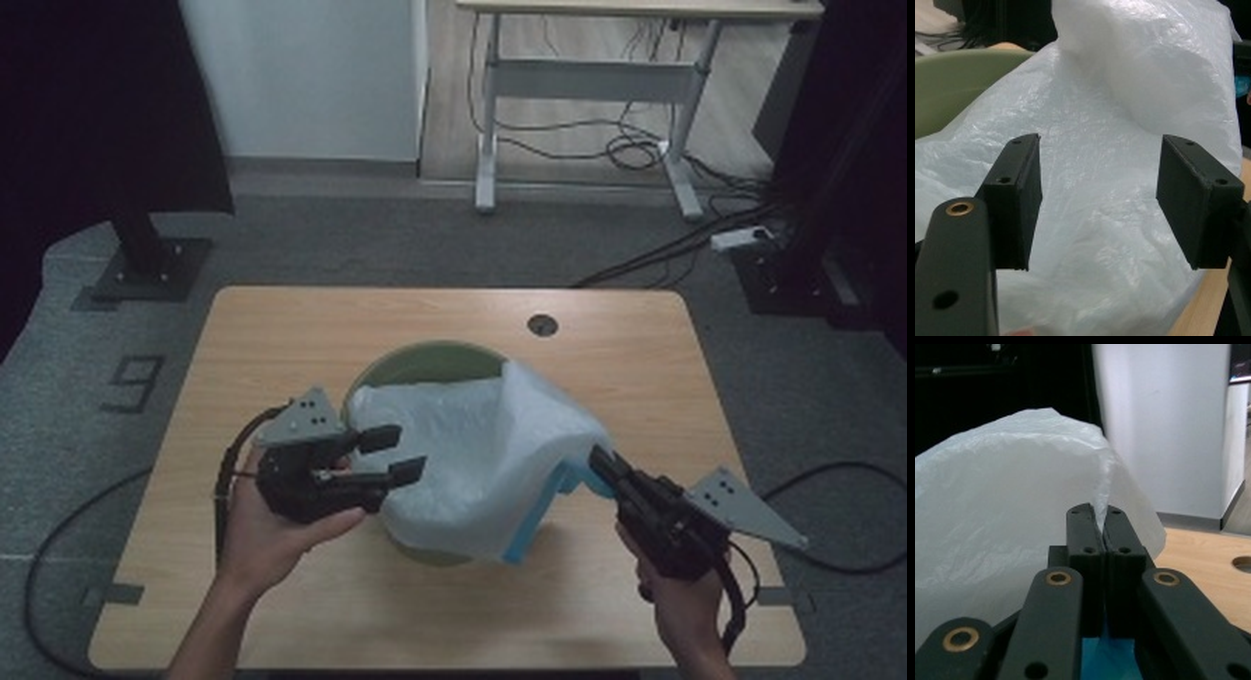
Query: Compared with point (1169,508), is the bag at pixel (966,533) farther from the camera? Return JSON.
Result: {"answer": false}
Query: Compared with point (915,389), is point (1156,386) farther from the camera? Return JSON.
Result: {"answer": true}
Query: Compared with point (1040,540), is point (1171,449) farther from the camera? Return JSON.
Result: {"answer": true}
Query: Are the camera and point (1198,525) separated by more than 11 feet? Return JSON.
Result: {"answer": false}
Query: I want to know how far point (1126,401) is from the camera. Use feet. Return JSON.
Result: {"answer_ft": 6.0}
